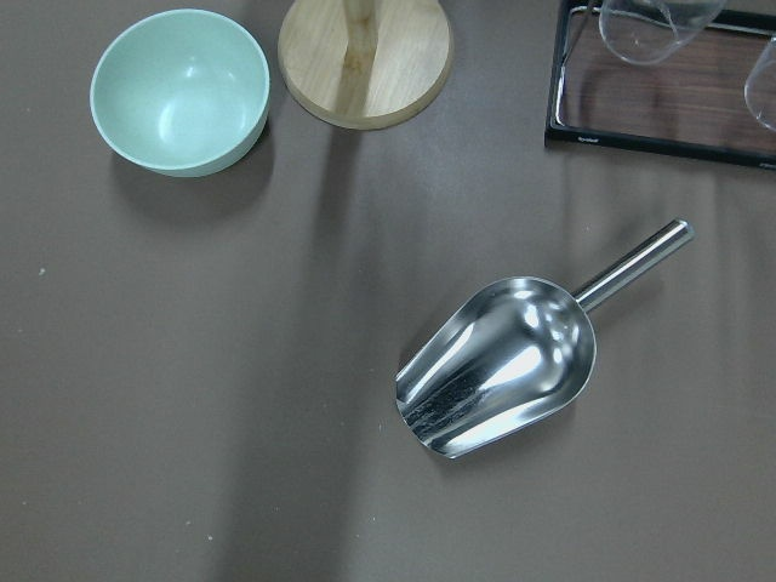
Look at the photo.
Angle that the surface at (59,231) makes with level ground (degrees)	0°
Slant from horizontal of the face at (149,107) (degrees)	45°
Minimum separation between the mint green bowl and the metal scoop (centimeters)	19 cm
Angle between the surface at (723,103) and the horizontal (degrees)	2°
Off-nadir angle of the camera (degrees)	13°
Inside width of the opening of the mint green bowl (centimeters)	13 cm
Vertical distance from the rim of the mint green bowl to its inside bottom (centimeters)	5 cm
